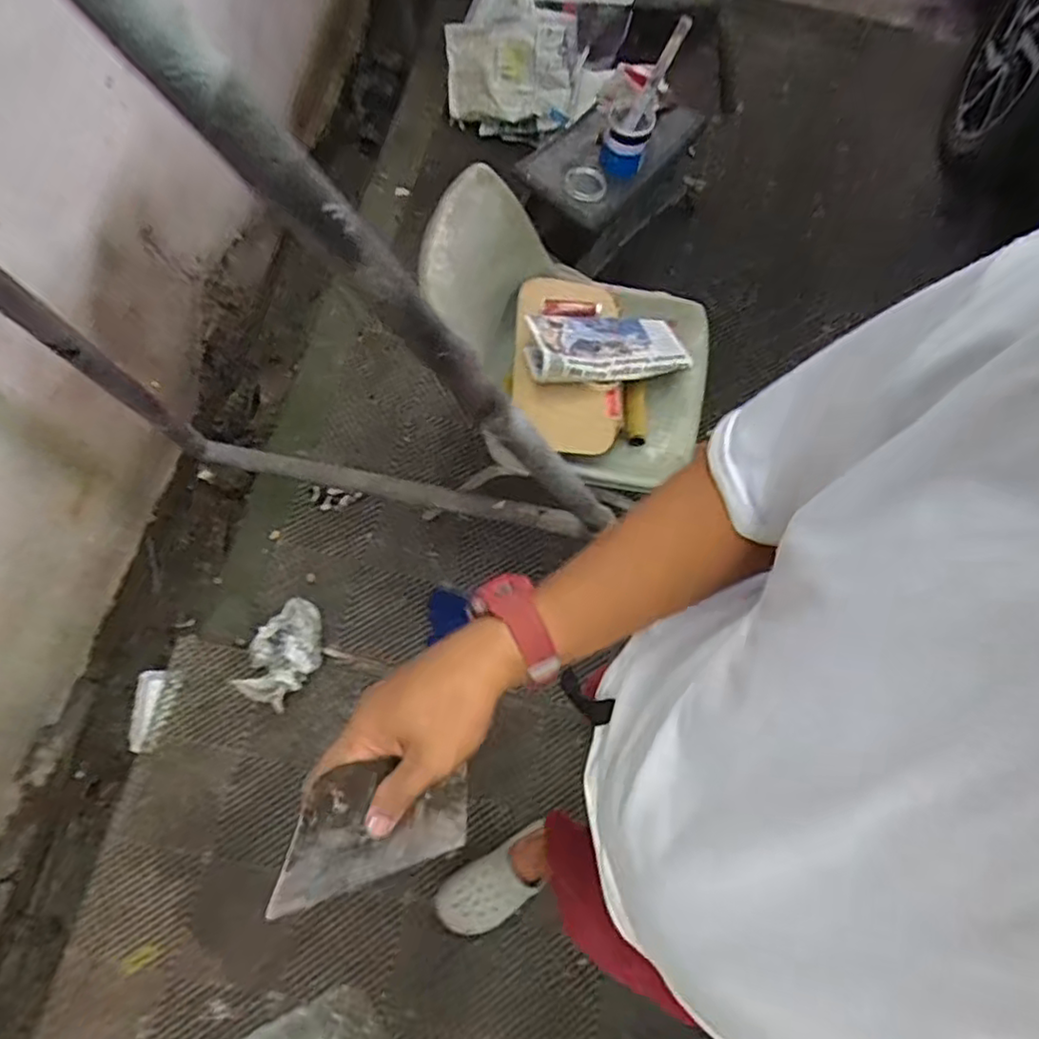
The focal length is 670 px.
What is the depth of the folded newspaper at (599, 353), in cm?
129.6
